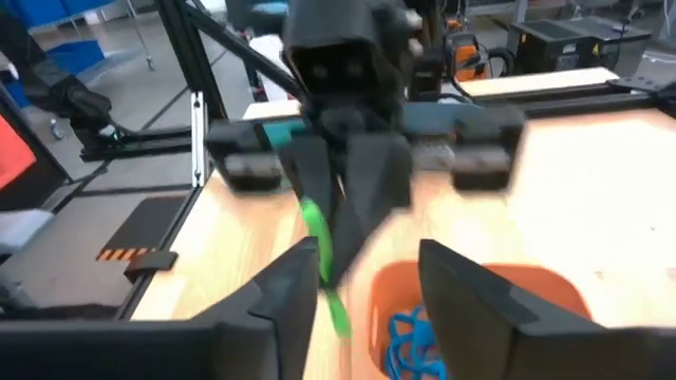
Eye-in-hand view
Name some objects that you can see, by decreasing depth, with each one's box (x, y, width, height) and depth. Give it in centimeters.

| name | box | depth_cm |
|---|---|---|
| blue plastic bin | [4, 40, 101, 68] | 339.9 |
| black electronic box | [508, 20, 91, 54] | 189.4 |
| orange plastic bin | [353, 261, 237, 119] | 30.0 |
| blue cable | [384, 306, 66, 74] | 26.3 |

